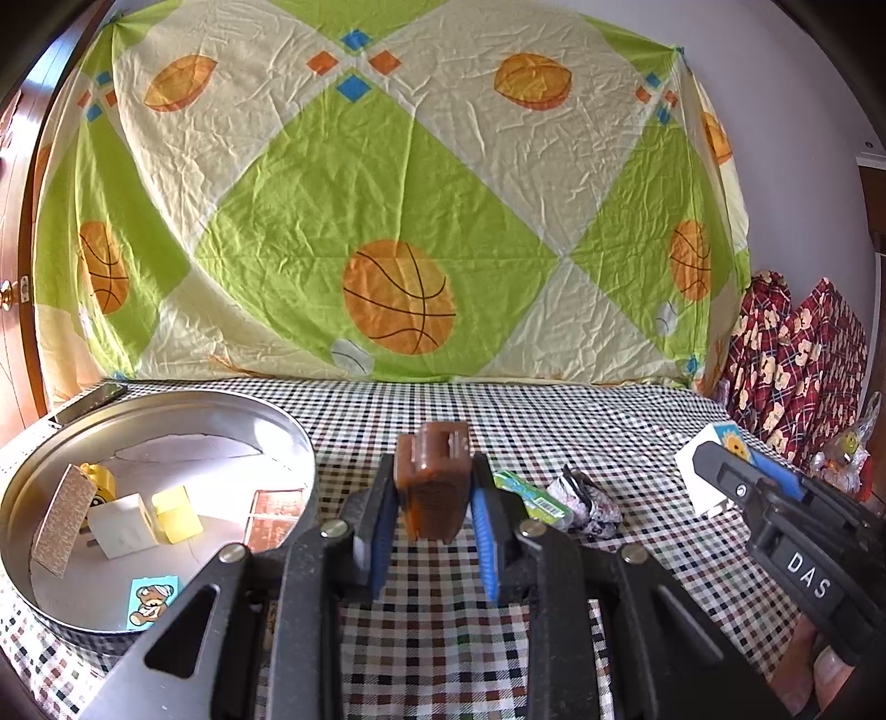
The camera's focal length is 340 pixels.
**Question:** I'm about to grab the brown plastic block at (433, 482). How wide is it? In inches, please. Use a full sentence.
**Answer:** For the brown plastic block at (433, 482), the width is 1.0 inches.

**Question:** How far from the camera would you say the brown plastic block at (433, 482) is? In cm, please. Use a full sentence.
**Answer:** Seen from the camera, the brown plastic block at (433, 482) lies at a depth of 10.4 centimeters.

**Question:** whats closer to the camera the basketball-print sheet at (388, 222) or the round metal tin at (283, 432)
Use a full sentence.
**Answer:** Of the basketball-print sheet at (388, 222) and the round metal tin at (283, 432), the camera is closer to the round metal tin.

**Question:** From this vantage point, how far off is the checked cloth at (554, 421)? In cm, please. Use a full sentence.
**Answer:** The checked cloth at (554, 421) is at a depth of 41.8 centimeters.

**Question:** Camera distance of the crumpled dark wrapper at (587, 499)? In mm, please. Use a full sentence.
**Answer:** Along the camera's viewing axis, the crumpled dark wrapper at (587, 499) is 222 millimeters out.

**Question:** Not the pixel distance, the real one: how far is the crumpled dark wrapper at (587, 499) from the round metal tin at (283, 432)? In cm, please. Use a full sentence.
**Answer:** Going straight from the crumpled dark wrapper at (587, 499) to the round metal tin at (283, 432) covers 24.4 centimeters.

